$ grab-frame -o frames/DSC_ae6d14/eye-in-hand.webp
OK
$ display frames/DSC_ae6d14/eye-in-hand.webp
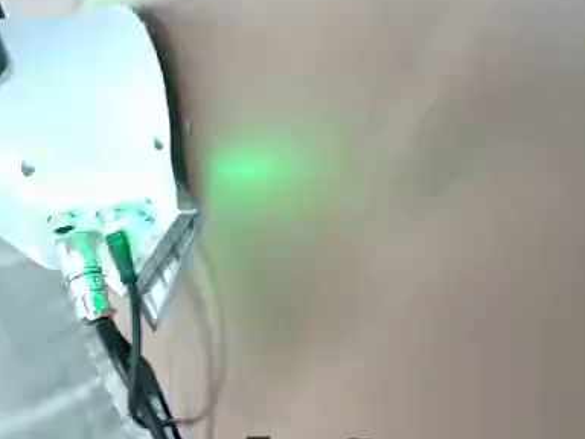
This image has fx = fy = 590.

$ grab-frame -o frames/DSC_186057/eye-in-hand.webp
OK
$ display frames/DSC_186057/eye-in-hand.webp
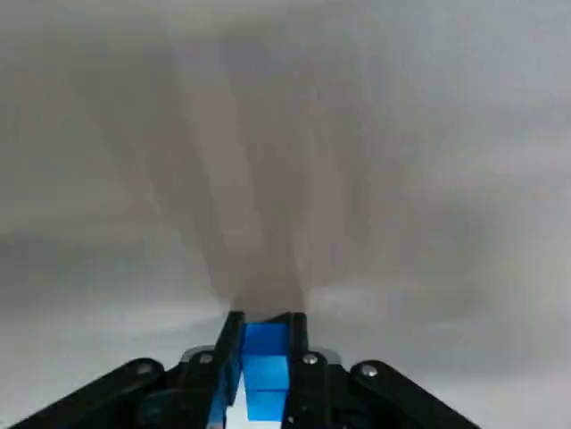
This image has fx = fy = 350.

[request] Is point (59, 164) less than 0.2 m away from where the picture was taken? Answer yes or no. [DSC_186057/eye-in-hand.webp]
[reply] Yes
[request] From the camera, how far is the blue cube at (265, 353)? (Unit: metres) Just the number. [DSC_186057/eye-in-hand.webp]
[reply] 0.131
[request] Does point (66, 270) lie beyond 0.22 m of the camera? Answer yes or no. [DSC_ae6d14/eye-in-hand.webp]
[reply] Yes
